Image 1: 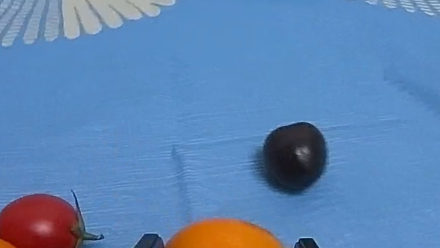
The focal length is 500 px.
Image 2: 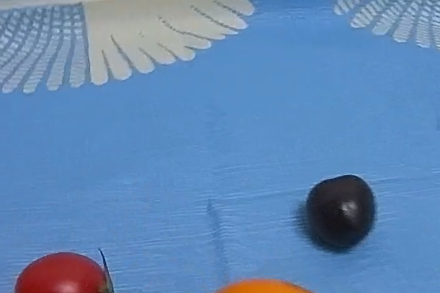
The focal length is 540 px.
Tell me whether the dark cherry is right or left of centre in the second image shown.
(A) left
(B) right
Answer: B
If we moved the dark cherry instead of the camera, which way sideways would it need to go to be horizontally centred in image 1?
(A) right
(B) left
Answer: B
